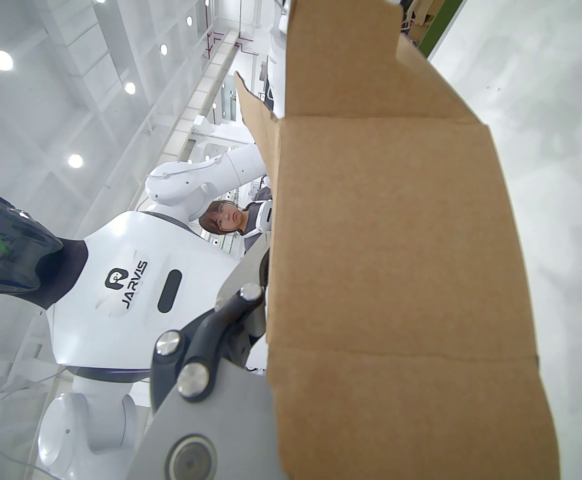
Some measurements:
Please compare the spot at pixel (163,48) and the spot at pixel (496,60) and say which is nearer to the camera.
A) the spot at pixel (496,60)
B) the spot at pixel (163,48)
A)
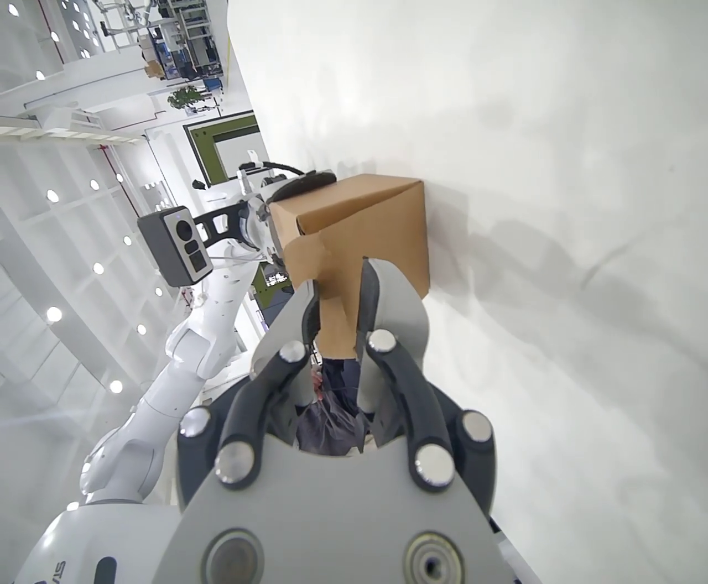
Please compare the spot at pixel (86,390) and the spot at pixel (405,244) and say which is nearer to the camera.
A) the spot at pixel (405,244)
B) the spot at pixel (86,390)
A)
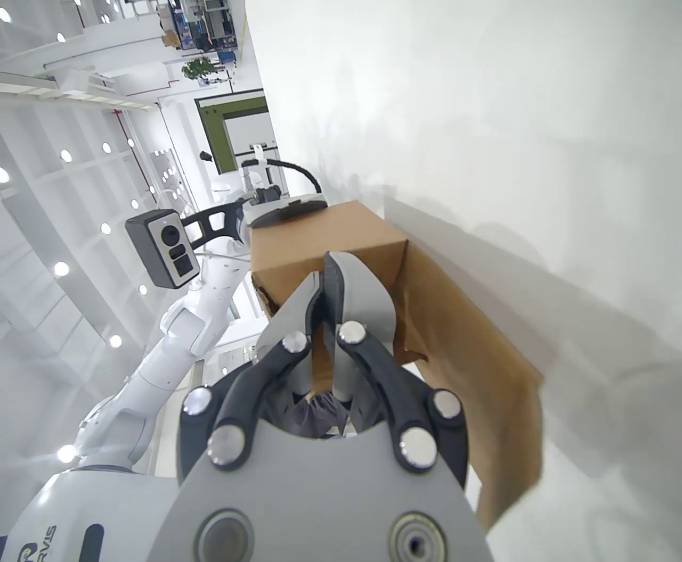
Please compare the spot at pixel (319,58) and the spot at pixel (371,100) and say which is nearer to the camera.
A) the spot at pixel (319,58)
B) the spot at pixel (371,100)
B)
